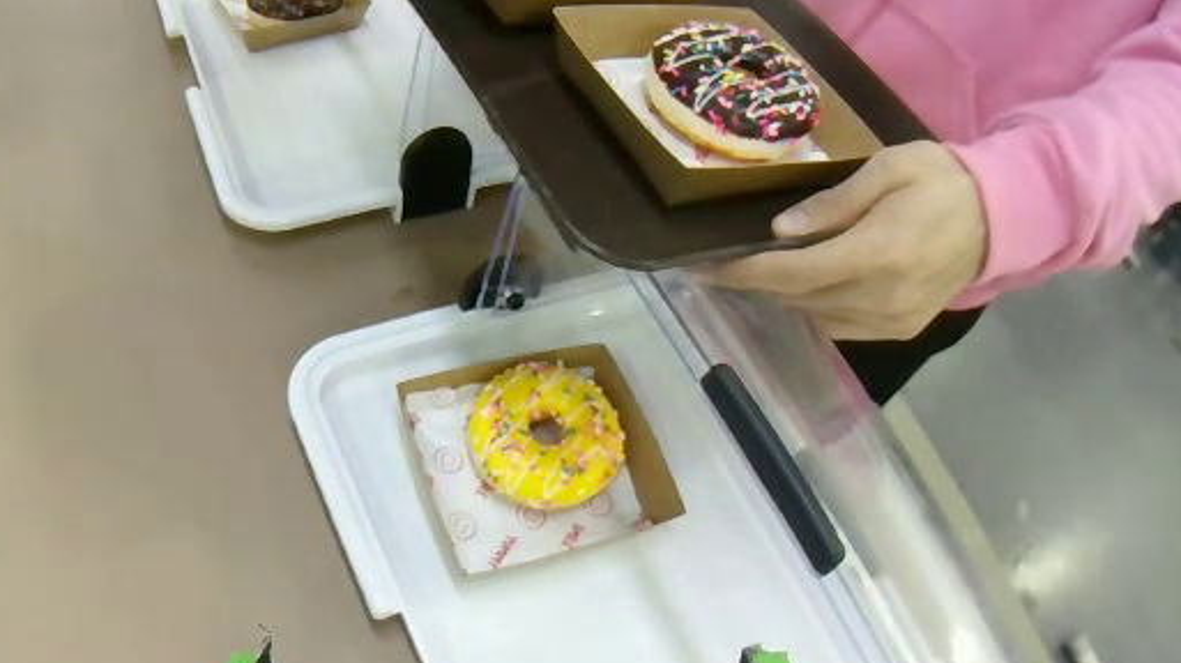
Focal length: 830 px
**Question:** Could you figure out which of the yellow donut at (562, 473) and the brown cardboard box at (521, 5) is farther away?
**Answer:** That's the yellow donut.

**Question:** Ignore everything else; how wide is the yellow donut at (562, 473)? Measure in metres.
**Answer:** I'd estimate 0.093 m.

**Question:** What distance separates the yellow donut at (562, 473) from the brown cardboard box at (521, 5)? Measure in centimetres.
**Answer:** About 26.6 cm apart.

